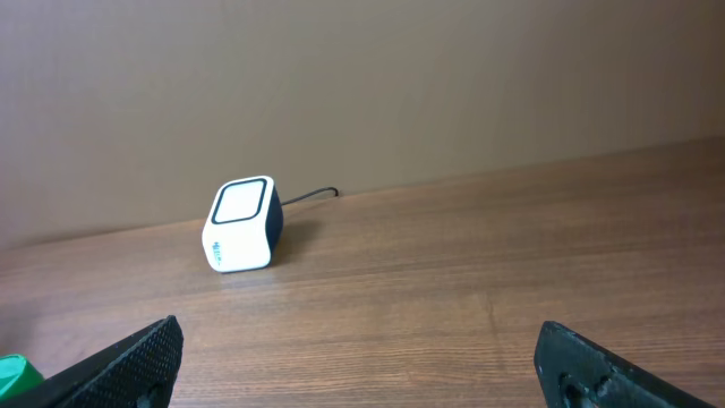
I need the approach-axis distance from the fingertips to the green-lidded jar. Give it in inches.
approx. 4.7 inches
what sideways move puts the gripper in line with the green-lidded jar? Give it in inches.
left by 9.9 inches
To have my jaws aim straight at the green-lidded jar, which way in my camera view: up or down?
down
